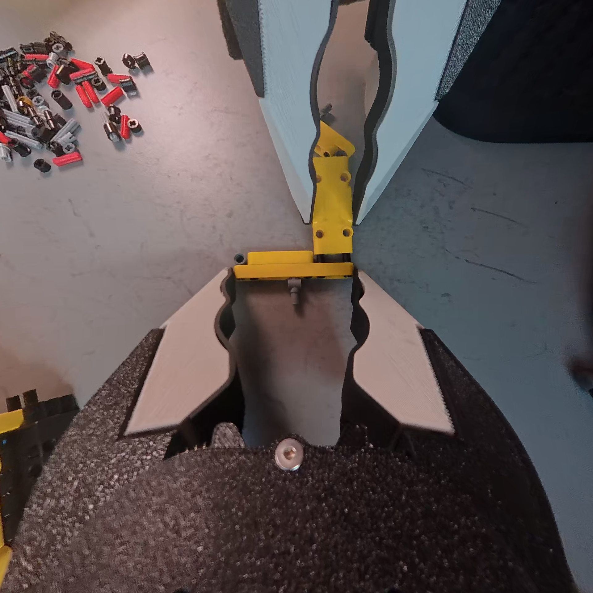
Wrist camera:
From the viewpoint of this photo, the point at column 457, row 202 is 6.5 in away.
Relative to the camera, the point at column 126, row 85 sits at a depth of 6.8 in.
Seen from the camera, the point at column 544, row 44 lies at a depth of 6.5 in.
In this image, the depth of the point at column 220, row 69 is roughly 7.2 in.
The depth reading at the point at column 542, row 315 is 6.0 in.
